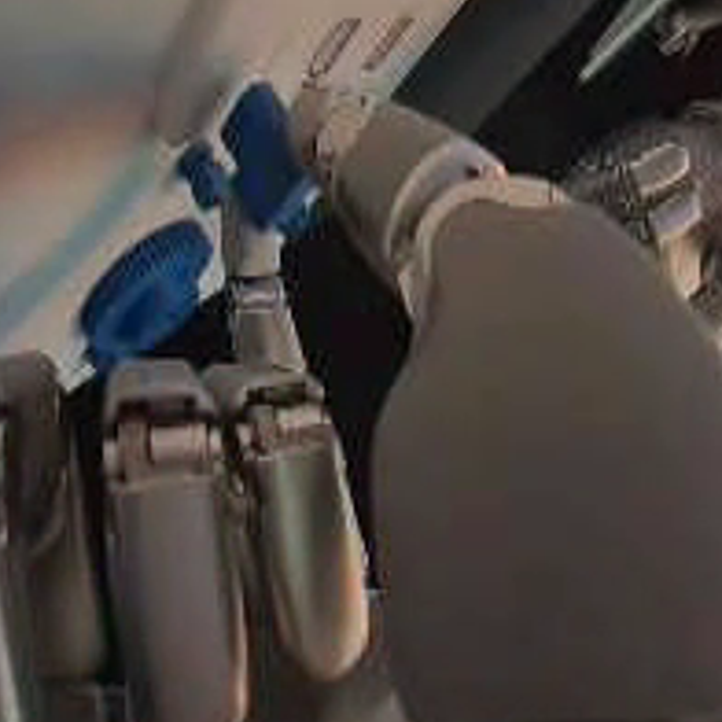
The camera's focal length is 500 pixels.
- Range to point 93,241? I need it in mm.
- approximately 144 millimeters
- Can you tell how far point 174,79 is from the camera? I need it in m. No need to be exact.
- approximately 0.11 meters
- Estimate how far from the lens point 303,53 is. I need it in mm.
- approximately 138 millimeters
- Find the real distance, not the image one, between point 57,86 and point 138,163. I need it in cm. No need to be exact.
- approximately 5 centimeters
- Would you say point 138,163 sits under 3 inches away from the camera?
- no
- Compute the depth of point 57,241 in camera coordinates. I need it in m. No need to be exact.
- approximately 0.12 meters
